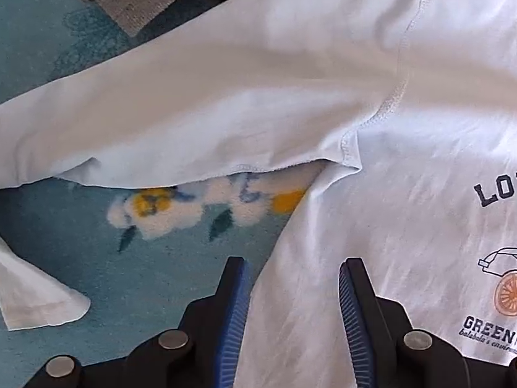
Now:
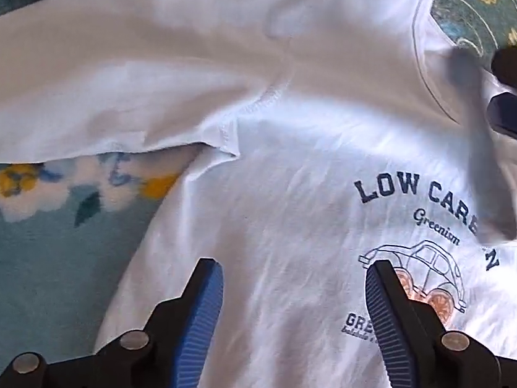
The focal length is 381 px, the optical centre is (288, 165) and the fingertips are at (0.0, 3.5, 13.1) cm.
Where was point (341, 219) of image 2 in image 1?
[461, 224]
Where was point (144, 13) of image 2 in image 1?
[257, 41]
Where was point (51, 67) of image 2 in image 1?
[176, 100]
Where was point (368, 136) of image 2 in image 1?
[486, 139]
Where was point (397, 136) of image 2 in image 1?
[514, 136]
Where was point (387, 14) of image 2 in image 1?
[493, 12]
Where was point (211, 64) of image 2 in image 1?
[327, 83]
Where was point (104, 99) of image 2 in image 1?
[229, 126]
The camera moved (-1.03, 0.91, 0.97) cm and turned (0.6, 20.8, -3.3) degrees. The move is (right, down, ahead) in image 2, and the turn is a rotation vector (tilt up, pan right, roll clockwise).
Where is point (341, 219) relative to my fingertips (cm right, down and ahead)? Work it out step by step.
Match in image 1: (461, 224)
Lens distortion: too large to triangulate
Depth ≈ 22.1 cm
Right of the camera = (x − centre x) × depth / focal length = (341 − 288) × 22.1 / 381 = 3.1 cm
Down from the camera = (y − centre y) × depth / focal length = (219 − 165) × 22.1 / 381 = 3.1 cm
Offset = (right, down, depth) − fingertips = (3.1, 3.1, 22.1) − (0.0, 3.5, 13.1) = (3.1, -0.4, 9.0) cm
Between the fingers? no
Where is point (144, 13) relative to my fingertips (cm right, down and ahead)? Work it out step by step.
Match in image 1: (257, 41)
Lens distortion: too large to triangulate
Depth ≈ 18.9 cm
Right of the camera ≈ -8.0 cm
Down from the camera ≈ -8.4 cm
Offset = (right, down, depth) − fingertips = (-8.0, -8.4, 18.9) − (0.0, 3.5, 13.1) = (-8.0, -11.9, 5.8) cm
Between the fingers? no
